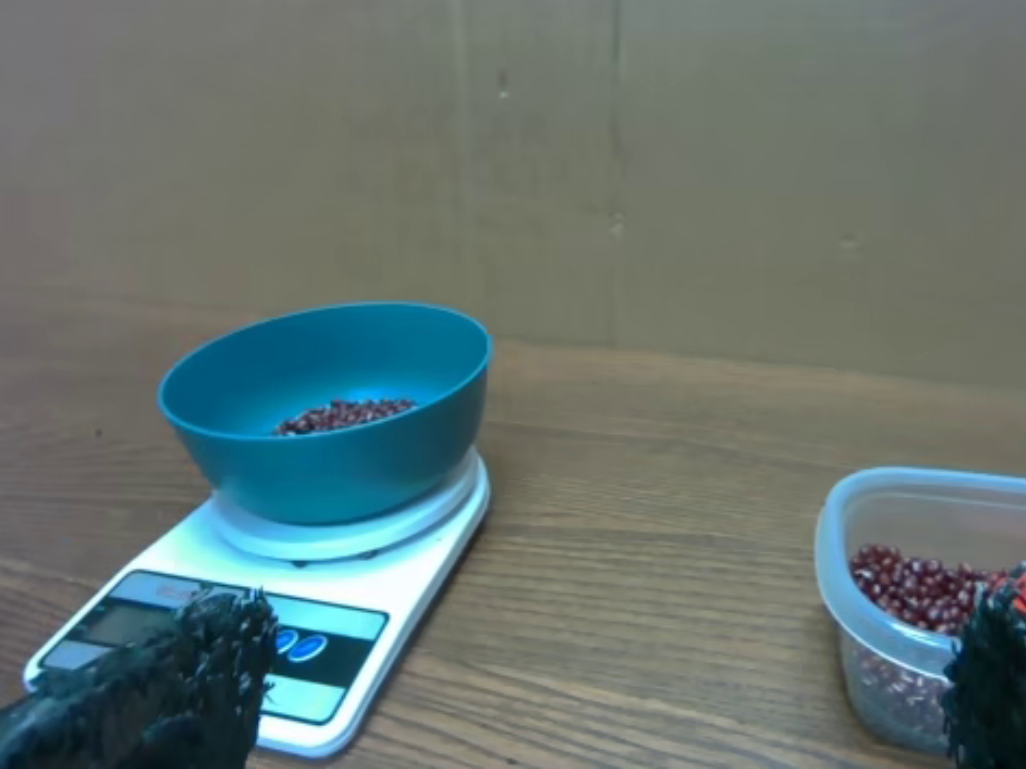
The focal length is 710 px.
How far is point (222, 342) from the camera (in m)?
0.40
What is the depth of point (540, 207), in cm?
61.7
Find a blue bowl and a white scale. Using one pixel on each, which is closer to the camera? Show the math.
Blue bowl: at (372, 348), depth ≈ 45.6 cm
White scale: at (353, 576), depth ≈ 34.0 cm
Compare the depths: 34.0 < 45.6
Answer: white scale
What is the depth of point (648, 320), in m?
0.64
